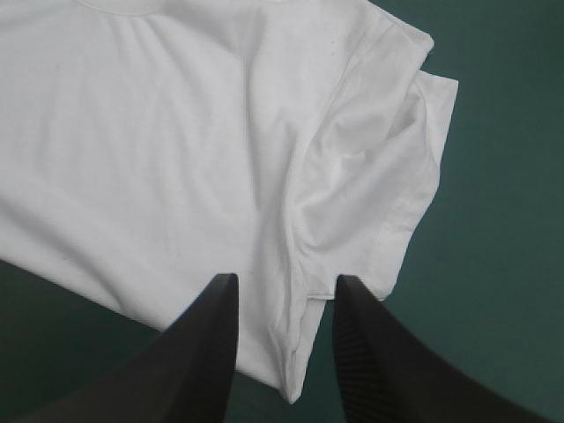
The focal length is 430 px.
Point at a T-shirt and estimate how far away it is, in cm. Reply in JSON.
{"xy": [189, 141], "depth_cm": 34.7}
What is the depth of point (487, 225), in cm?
32.0
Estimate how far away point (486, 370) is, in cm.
29.4
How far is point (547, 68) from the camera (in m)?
0.35
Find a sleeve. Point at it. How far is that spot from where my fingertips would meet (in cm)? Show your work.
Where the fingertips would meet: at (285, 305), depth ≈ 12.2 cm
Sleeve: at (367, 184), depth ≈ 32.1 cm
Forward = object depth − fingertip depth = 32.1 − 12.2 = 19.9 cm
Right of the fingertips ≈ 6.2 cm
Down from the fingertips ≈ -3.7 cm
Distance = √(forward² + right² + down²) = √(19.9² + 6.2² + (-3.7)²) = 21.2 cm
